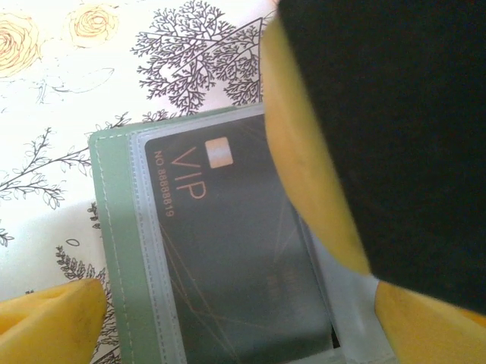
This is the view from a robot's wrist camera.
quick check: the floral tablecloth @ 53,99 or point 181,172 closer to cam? point 181,172
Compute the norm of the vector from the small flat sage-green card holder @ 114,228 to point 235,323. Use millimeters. 53 mm
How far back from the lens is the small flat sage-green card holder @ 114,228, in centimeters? 10.3 cm
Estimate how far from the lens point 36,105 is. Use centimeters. 12.7 cm
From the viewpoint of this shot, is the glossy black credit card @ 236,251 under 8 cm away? no
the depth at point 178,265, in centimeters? 10.0 cm
